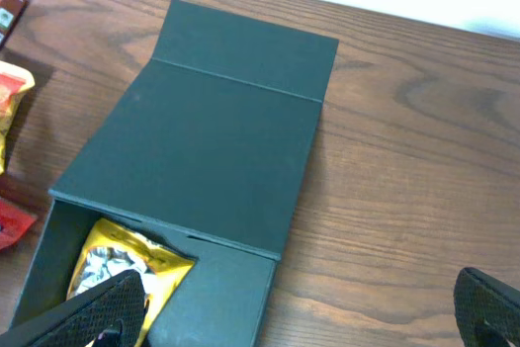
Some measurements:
In its own frame, the gripper should go toward the yellow packet located at (6, 79) by 30.5 cm left and 2.5 cm up.
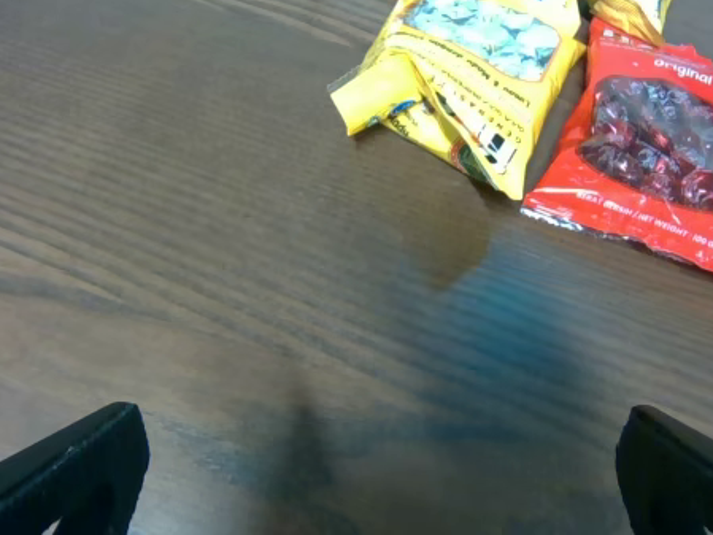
In its own frame, the gripper should go toward the yellow packet located at (464, 50) by 3.9 cm right and 5.1 cm up.
